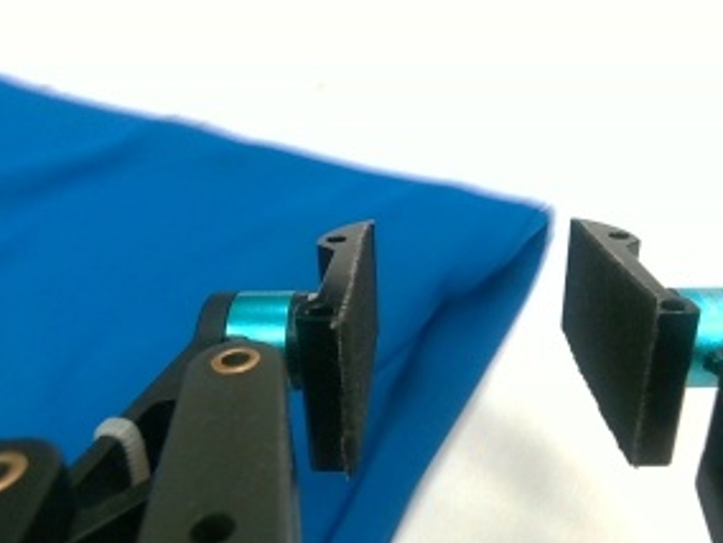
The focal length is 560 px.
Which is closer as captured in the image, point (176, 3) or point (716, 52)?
point (716, 52)

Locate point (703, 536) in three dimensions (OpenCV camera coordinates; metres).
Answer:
(0.076, 0.059, 0.115)

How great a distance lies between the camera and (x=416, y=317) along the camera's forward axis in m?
0.163

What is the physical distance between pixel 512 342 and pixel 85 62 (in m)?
0.293

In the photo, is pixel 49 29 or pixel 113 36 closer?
pixel 113 36

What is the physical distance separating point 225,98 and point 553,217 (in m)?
0.166

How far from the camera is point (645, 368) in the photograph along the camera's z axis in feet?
0.256

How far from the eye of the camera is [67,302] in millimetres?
215

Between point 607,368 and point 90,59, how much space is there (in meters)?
0.329

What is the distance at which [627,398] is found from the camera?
0.276 ft

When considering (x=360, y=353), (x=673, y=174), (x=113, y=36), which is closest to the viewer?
(x=360, y=353)

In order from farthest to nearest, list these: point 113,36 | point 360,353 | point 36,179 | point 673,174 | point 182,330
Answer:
point 113,36, point 36,179, point 182,330, point 673,174, point 360,353

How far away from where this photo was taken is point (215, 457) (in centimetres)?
5.7

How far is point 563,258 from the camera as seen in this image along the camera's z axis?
0.536ft

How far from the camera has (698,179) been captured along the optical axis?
0.163 m

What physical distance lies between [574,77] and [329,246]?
151 mm

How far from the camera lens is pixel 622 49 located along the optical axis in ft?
0.672

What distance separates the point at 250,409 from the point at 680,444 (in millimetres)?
109

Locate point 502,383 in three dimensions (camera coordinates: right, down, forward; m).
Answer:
(0.039, 0.031, 0.148)

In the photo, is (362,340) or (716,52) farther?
(716,52)

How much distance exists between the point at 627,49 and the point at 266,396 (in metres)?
0.205

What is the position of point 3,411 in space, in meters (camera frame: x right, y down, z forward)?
(-0.117, 0.046, 0.195)

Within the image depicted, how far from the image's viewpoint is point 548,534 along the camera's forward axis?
0.125m
